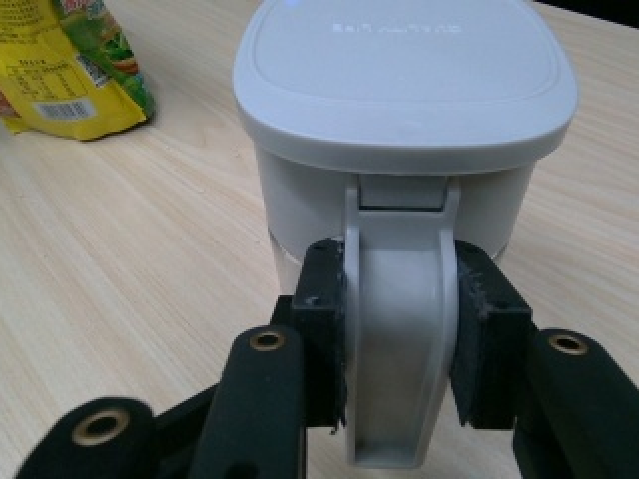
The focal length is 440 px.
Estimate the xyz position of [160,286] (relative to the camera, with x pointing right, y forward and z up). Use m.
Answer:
(-0.070, 0.198, -0.021)

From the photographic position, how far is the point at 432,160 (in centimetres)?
7.1

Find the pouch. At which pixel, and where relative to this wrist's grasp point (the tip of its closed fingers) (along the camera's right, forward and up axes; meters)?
(44, 58), offset (-0.162, 0.128, 0.103)

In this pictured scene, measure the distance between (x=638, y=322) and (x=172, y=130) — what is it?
0.272 meters

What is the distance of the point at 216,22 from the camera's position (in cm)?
39.8

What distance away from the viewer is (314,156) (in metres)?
0.074

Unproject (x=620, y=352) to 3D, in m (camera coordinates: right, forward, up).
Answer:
(0.119, 0.164, -0.045)

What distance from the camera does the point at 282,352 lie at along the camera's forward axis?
0.216 feet

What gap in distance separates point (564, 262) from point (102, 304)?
8.19 inches

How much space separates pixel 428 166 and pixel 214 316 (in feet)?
0.453

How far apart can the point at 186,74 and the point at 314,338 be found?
31.1cm

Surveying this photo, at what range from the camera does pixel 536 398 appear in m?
0.065

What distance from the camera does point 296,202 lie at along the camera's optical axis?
93mm

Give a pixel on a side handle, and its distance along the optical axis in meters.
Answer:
(398,400), 0.089 meters

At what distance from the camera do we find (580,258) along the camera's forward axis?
0.196 m

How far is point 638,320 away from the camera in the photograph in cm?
17.2

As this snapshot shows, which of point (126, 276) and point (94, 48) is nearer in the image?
point (126, 276)

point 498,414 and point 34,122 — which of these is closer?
point 498,414

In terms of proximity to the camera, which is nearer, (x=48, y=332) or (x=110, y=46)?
(x=48, y=332)
